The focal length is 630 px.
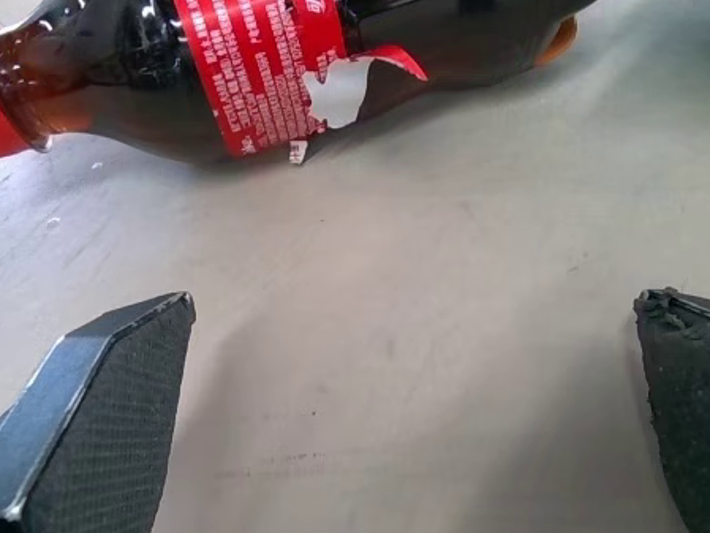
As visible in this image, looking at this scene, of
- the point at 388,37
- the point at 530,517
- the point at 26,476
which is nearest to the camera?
the point at 26,476

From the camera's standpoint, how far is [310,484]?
0.100 meters

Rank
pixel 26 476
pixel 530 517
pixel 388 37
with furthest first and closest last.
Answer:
pixel 388 37 > pixel 530 517 > pixel 26 476

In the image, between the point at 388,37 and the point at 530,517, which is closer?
the point at 530,517

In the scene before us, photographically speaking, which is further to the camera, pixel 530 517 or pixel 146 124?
pixel 146 124

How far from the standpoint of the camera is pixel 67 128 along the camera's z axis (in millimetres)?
138

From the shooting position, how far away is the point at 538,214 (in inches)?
5.02

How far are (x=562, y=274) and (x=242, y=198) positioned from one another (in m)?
0.072

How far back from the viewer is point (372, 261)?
12.7 cm

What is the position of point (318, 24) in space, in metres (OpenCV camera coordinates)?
(-0.007, -0.048, 0.123)

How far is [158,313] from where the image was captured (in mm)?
90

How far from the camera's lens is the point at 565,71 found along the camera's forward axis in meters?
0.154

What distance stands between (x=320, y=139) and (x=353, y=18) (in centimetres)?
3.4

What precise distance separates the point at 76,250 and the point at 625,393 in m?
0.117

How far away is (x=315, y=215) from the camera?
0.138 metres

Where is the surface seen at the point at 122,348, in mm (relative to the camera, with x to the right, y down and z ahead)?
(-29, 10, 77)

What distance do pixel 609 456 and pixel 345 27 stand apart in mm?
93

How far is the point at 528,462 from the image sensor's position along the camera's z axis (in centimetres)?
9.7

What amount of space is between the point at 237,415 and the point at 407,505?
0.033 meters

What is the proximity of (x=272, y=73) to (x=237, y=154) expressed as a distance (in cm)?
2.4

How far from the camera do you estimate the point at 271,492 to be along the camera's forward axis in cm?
10.0

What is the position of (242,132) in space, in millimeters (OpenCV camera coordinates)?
(-24, -29, 136)

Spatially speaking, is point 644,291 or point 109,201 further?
point 109,201
